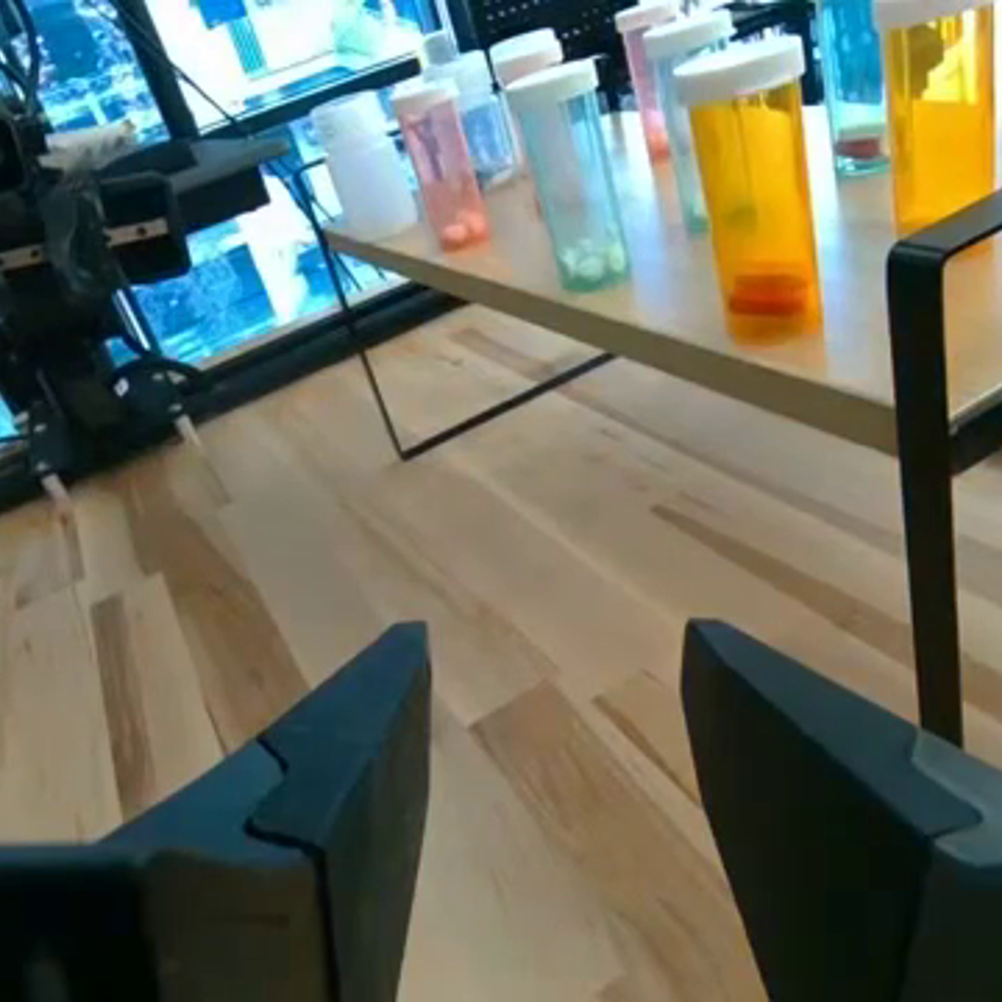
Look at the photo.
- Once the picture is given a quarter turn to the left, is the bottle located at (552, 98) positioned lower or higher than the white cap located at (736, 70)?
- Lower.
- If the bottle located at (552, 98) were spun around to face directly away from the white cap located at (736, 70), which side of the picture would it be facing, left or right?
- Left.
